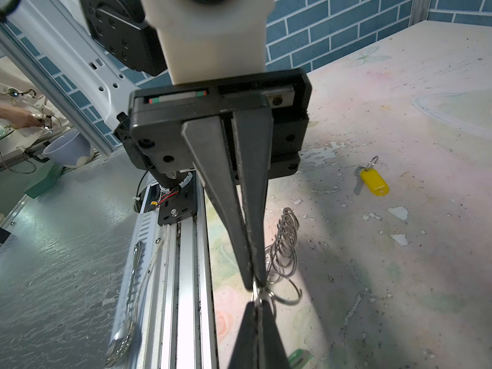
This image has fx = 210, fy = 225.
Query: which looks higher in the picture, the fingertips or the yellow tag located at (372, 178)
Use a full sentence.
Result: The yellow tag located at (372, 178) is higher in the picture.
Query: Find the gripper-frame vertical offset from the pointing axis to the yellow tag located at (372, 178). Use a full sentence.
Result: The up/down offset of the yellow tag located at (372, 178) from the tool axis, in gripper coordinates, is 27 millimetres down.
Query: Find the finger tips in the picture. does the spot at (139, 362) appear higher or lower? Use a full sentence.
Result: In the picture, the spot at (139, 362) appears lower than the finger tips.
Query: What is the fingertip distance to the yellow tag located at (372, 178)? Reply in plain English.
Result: Straight-line range from the fingertips to the yellow tag located at (372, 178): 265 millimetres.
